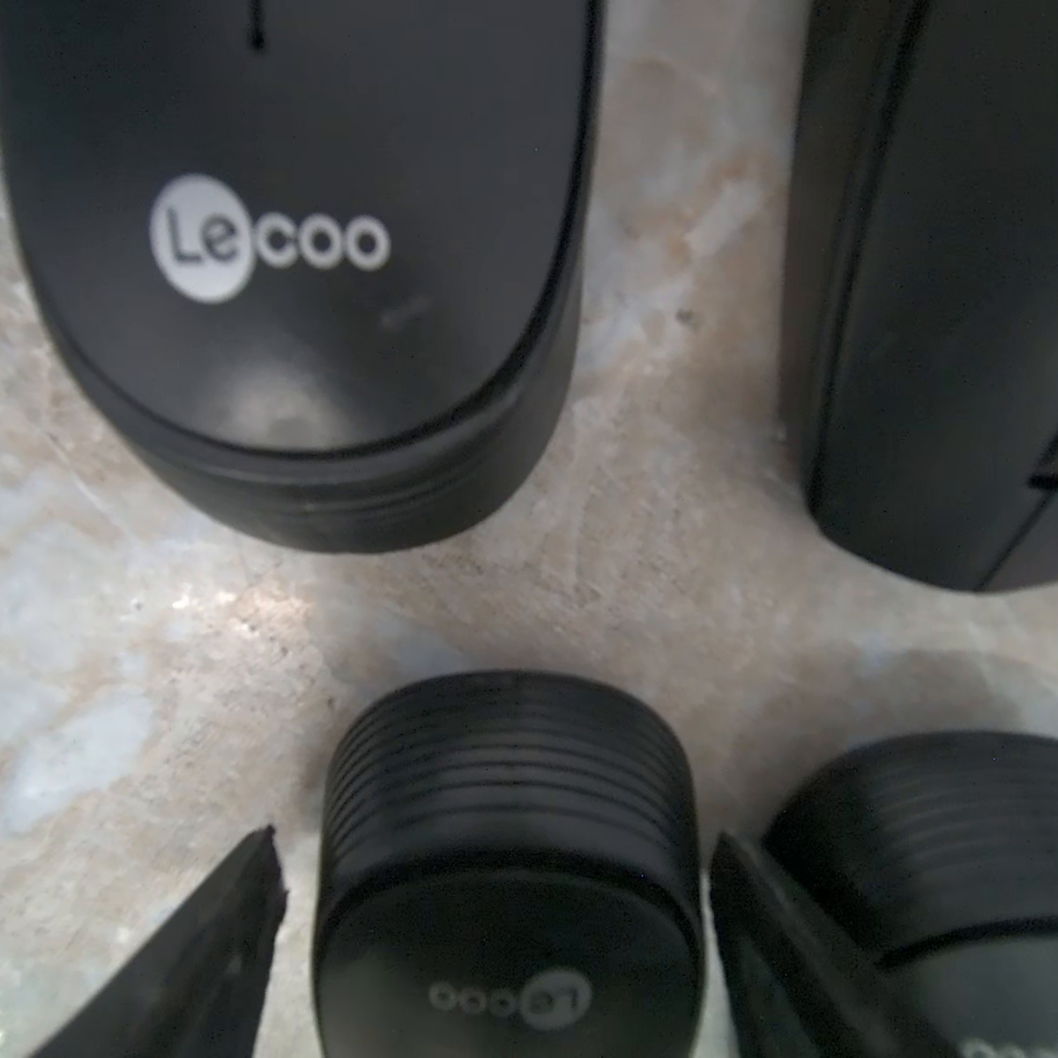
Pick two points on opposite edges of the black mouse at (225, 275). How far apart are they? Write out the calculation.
True size ≈ 5.4 cm
Opposite edges: (28, 275), (579, 275)
Size in pixels = 579 − 28 = 551 px
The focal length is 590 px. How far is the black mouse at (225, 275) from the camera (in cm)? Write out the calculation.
Distance = focal length × true size ÷ size in pixels = 590 × 5.4 ÷ 551 = 5.8 cm
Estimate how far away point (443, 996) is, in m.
0.081
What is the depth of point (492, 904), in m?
0.076
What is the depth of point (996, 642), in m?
0.096
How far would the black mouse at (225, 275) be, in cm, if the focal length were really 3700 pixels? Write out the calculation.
Distance = focal length × true size ÷ size in pixels = 3700 × 5.4 ÷ 551 = 36.3 cm
